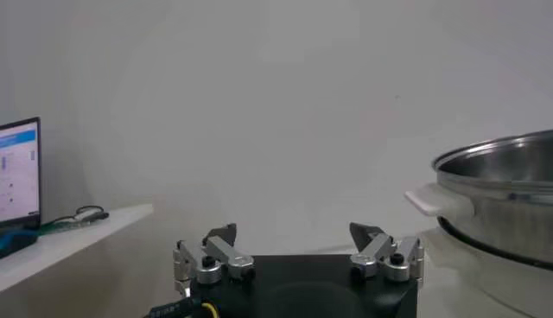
### Let me check the distance from the spot at pixel (103, 188) to the steamer @ (501, 190).
82.5 cm

### What depth would a depth sensor at the camera report for the spot at pixel (448, 276)?
47.9 cm

### From where this photo was taken, how far away is the steamer @ (501, 190)?
24.3 cm

### Could you estimate how far the spot at pixel (440, 191) is from the camera?
32.0 cm

### Depth-wise, which is further back, the spot at pixel (103, 188) or the spot at pixel (484, 296)?
the spot at pixel (103, 188)

### Tell me if the spot at pixel (381, 200) is nearer to the camera than 30 cm. Return a boolean.
false

### How far from the camera would you say the spot at pixel (325, 143) is?
65.4 cm

### How far from the camera would you say the spot at pixel (41, 86) is?
73.1 cm

